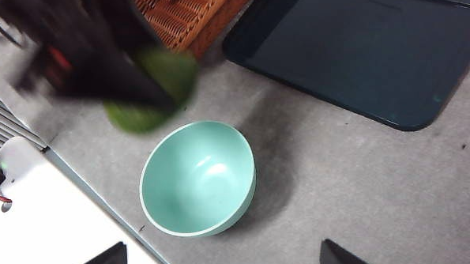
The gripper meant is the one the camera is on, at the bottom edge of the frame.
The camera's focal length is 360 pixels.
What's the fingertip-to-target distance if the target is the teal bowl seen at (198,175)?
=> I estimate 10.9 in.
